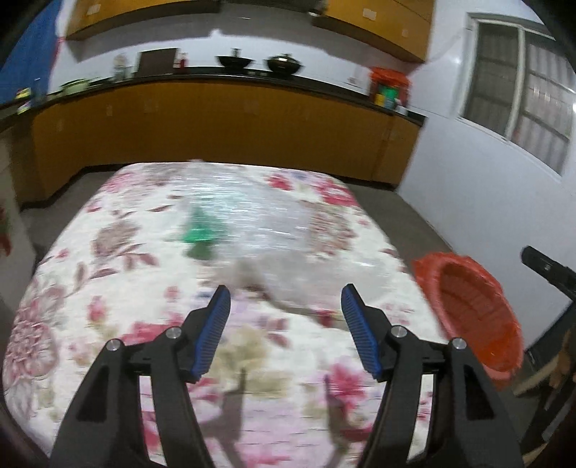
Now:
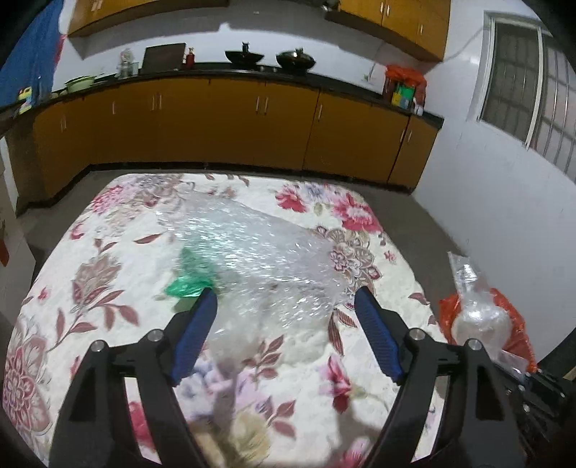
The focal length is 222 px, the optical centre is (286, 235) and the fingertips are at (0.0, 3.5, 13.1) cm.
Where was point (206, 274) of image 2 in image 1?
[213, 227]
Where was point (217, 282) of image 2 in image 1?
[222, 233]
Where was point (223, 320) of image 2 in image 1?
[227, 260]
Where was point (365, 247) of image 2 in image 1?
[342, 216]
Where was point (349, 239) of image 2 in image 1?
[328, 209]
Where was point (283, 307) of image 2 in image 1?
[276, 252]
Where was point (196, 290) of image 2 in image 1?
[206, 239]
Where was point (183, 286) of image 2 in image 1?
[194, 237]
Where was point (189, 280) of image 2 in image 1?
[199, 233]
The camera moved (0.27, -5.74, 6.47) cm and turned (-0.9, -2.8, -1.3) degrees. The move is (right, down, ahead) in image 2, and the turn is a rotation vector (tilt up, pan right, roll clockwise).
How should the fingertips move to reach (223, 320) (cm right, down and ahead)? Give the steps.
In image 1: (227, 260)
Lens distortion: too large to triangulate
Depth by eye ≈ 19.5 cm
Right of the camera ≈ -6.1 cm
Down from the camera ≈ 8.1 cm
From the fingertips = (right, down, depth) - fingertips = (-6.1, 8.1, 19.5) - (0.0, 3.5, 13.1) = (-6.1, 4.6, 6.4) cm
Between the fingers? no
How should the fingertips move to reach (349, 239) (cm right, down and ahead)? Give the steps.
In image 1: (328, 209)
Lens distortion: small
Without the rotation = (328, 209) rotated by (0.9, 2.8, 1.3) degrees = (340, 206)
Parallax in y = 206 - 239 = -33 px
Pixels from centre = 206 - 235 = -29 px
Depth = (focal length · move down - pixels from centre · move ahead) / parallax = (222 · (-5.74) - (-29) · 6.47) / (-33) = (-1274.28 - (-187.63)) / (-33) = -1086.65 / (-33) = 32.9 cm
Right of the camera ≈ 9.7 cm
Down from the camera ≈ 0.7 cm
From the fingertips = (right, down, depth) - fingertips = (9.7, 0.7, 32.9) - (0.0, 3.5, 13.1) = (9.7, -2.8, 19.8) cm
Between the fingers? no
